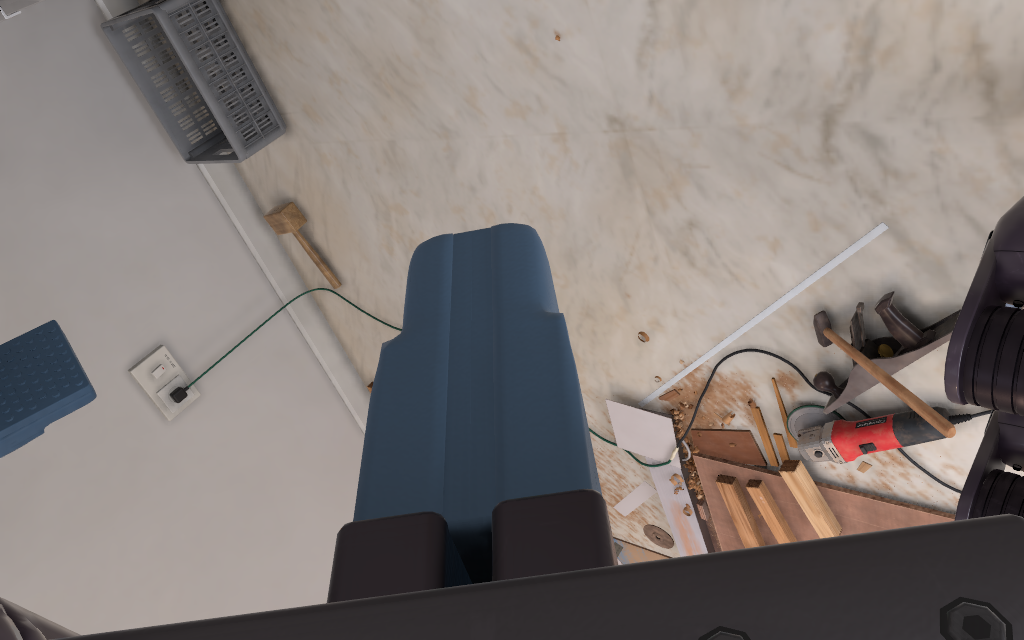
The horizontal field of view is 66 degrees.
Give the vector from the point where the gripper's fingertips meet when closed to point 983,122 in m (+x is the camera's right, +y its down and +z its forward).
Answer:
(0.651, -0.272, 0.952)

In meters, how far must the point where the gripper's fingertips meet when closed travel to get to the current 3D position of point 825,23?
1.17

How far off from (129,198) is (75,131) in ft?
0.71

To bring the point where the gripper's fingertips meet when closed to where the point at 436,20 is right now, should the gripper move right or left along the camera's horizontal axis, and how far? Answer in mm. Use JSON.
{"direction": "left", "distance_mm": 146}

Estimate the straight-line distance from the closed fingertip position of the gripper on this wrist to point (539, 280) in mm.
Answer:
25

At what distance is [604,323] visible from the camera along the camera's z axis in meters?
1.84

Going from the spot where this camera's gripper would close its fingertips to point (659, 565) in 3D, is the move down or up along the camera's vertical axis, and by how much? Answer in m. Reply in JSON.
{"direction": "down", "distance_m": 0.021}

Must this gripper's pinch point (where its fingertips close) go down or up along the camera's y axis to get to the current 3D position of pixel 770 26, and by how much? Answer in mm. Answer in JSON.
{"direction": "up", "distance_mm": 436}

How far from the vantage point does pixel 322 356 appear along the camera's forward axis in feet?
8.95

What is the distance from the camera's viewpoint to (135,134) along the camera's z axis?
2.18 m

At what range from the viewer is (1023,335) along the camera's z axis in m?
0.68

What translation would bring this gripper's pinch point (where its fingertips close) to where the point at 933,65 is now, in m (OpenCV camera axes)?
(0.578, -0.347, 0.942)

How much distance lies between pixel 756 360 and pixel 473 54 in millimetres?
845

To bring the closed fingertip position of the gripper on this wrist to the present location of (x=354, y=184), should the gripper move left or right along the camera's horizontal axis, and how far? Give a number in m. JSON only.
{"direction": "left", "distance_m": 0.415}

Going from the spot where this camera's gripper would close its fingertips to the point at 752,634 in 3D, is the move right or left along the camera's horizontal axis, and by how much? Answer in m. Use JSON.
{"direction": "right", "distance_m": 0.021}

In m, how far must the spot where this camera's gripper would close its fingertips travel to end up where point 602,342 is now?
1.78

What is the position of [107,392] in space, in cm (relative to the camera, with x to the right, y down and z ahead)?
(-113.5, 20.3, 220.7)

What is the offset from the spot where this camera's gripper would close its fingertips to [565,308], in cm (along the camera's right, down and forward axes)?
(13.1, -2.7, 176.4)

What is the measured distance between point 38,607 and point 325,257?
4.074ft

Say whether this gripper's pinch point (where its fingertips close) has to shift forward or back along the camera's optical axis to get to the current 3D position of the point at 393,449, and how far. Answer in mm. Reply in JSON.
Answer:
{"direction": "back", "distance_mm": 43}
